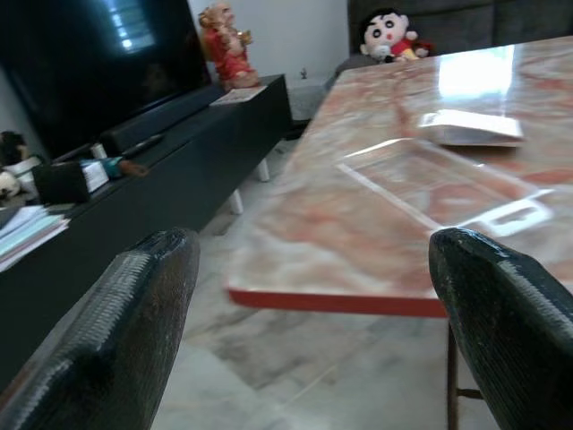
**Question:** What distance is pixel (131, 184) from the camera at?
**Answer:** Pixel (131, 184) sits about 1.002 metres away.

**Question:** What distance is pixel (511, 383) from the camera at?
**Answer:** Pixel (511, 383) sits about 0.069 metres away.

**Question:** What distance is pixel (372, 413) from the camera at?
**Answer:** Pixel (372, 413) sits about 0.870 metres away.

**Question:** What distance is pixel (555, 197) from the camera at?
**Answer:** Pixel (555, 197) sits about 0.323 metres away.

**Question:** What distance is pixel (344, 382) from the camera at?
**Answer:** Pixel (344, 382) sits about 0.956 metres away.

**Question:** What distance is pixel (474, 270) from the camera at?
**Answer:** Pixel (474, 270) sits about 0.079 metres away.

